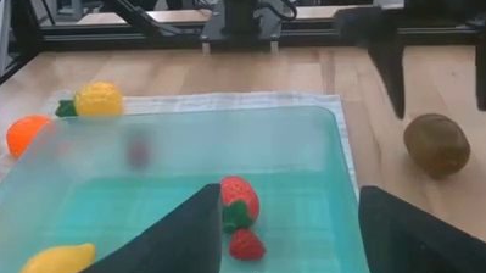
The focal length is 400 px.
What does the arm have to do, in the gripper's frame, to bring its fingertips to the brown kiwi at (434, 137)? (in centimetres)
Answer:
right 15.5 cm; down 5.9 cm; forward 23.8 cm
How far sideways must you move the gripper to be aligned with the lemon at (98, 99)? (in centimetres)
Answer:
left 17.9 cm
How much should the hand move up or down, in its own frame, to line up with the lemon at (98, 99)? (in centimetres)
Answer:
down 4.8 cm
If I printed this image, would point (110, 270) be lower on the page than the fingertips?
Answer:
yes
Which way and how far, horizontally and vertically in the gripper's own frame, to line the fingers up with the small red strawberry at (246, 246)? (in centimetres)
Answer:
left 1.2 cm; down 11.5 cm
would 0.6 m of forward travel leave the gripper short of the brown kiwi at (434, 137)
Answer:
no
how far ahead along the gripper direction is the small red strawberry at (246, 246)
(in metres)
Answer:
about 0.152 m
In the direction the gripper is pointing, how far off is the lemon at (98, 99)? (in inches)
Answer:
about 13.2 in
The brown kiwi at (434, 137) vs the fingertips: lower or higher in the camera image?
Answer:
higher
